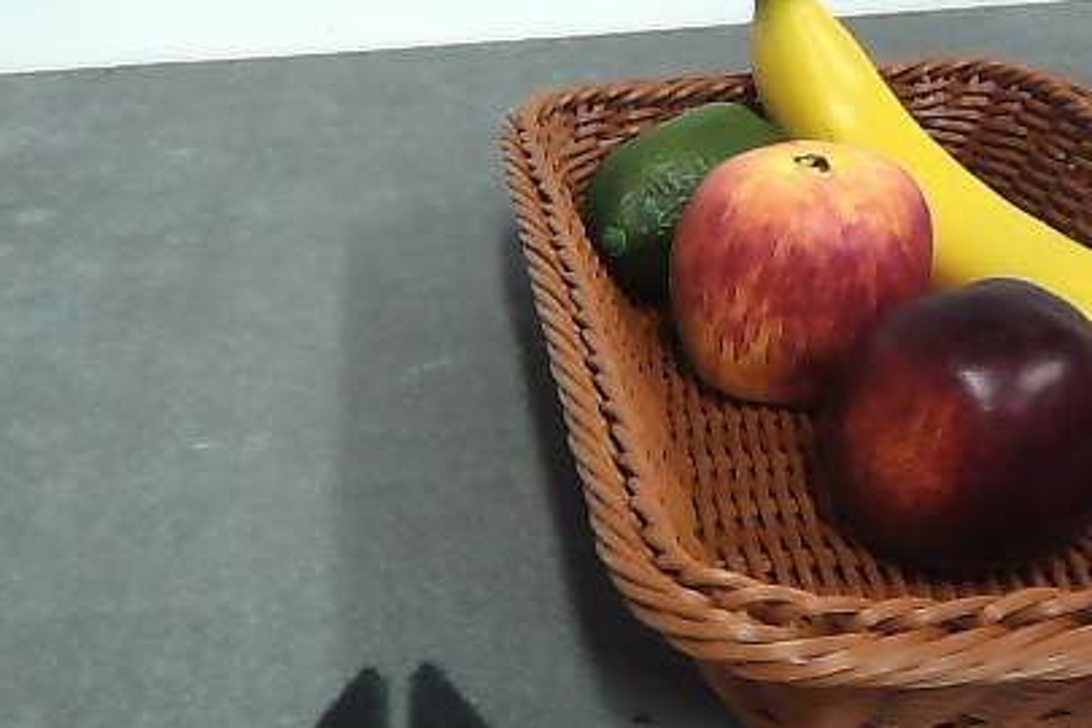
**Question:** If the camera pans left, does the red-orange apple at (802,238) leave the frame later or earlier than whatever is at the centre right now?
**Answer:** Earlier

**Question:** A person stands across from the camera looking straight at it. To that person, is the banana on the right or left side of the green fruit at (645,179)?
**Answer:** Left

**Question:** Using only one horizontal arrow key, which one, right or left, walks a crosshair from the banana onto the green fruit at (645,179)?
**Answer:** Left

